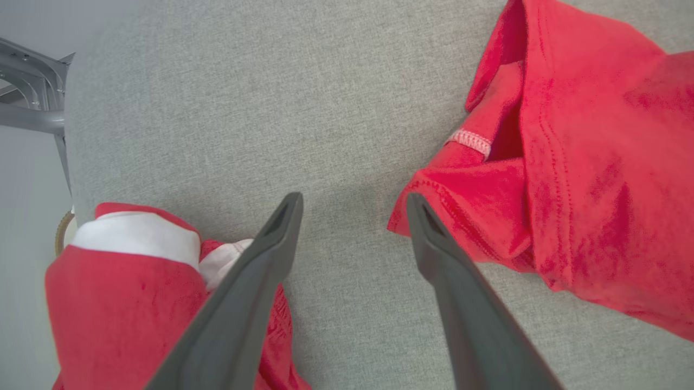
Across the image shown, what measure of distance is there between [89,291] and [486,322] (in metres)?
0.158

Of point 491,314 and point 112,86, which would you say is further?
point 112,86

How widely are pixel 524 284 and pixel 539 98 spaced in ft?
0.360

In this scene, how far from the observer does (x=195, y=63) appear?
0.179 metres

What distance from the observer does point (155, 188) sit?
18.5 centimetres

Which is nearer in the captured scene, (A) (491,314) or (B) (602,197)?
(A) (491,314)

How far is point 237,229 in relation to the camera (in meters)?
0.178

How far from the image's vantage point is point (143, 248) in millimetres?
126

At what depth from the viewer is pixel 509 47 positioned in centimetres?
15.6

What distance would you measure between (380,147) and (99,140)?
209mm

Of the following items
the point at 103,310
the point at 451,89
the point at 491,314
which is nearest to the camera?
the point at 491,314

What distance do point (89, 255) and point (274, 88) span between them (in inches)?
5.25

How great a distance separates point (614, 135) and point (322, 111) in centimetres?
16.0

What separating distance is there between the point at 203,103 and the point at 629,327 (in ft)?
1.029

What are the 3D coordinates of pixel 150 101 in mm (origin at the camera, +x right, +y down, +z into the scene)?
(-139, -62, 185)

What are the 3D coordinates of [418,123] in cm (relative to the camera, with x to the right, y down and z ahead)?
(4.5, -4.0, 16.6)

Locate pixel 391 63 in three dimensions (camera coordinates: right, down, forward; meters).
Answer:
(0.028, -0.078, 0.165)

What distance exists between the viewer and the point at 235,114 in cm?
17.5

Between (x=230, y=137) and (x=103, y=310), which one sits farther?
(x=230, y=137)

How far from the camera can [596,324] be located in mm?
159

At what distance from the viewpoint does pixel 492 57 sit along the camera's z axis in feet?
0.520

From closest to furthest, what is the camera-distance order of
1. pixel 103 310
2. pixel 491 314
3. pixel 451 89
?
pixel 491 314 → pixel 103 310 → pixel 451 89

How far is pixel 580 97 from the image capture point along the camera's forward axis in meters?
0.135
